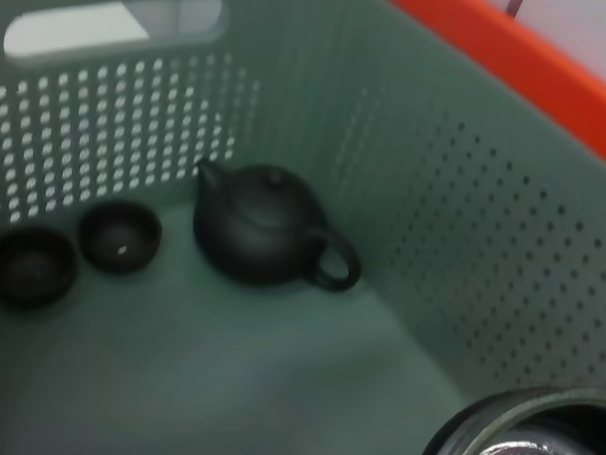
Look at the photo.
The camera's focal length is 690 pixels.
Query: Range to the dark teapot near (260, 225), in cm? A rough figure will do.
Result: It's about 39 centimeters away.
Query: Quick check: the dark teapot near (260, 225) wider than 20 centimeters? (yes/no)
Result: no
